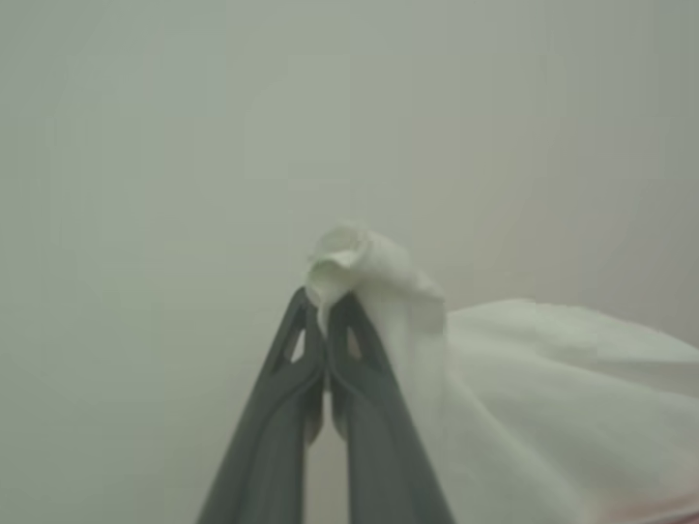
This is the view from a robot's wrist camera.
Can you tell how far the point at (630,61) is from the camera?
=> 13.0 in
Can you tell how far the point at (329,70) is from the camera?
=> 11.5 in
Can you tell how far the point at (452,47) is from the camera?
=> 12.0 in
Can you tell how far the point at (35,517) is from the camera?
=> 12.4 in
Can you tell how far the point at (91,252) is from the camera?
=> 11.7 in
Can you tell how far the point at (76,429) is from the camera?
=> 12.5 in
